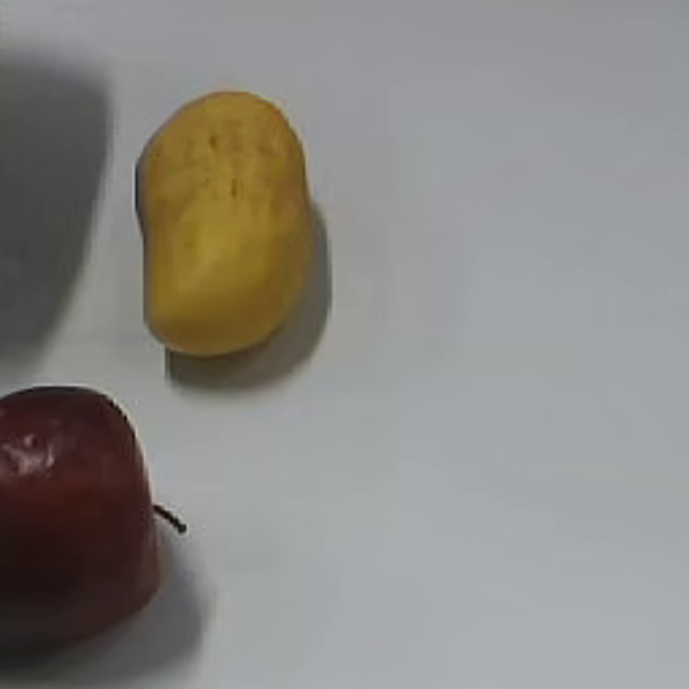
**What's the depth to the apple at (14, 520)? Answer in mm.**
About 348 millimeters

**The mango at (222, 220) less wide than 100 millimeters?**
Yes

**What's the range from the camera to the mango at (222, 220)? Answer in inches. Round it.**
About 18 inches

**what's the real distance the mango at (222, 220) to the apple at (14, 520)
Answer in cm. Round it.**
About 15 centimeters

